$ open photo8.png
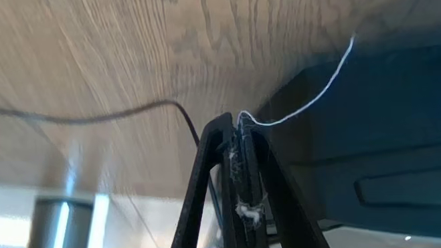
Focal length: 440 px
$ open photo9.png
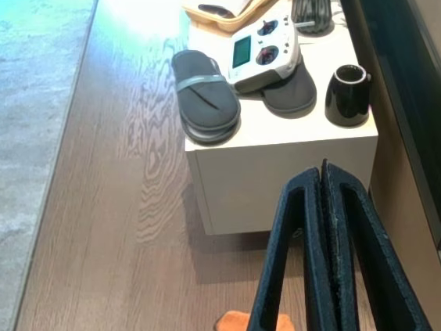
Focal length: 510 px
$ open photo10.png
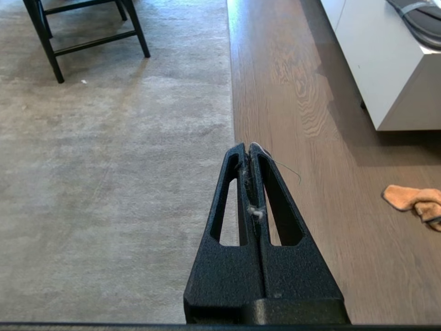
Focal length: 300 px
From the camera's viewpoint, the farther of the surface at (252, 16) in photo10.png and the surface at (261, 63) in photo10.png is the surface at (252, 16) in photo10.png.
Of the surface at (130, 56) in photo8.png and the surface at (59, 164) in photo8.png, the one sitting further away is the surface at (59, 164) in photo8.png.
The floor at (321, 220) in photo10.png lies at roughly 929 mm from the camera.
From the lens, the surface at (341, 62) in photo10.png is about 1380 mm away.
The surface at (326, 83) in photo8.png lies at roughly 458 mm from the camera.
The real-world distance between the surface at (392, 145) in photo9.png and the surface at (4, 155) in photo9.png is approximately 1163 mm.
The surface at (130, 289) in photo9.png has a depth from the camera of 1246 mm.
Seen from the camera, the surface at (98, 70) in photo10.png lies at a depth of 1357 mm.
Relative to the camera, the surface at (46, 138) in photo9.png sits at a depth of 1634 mm.
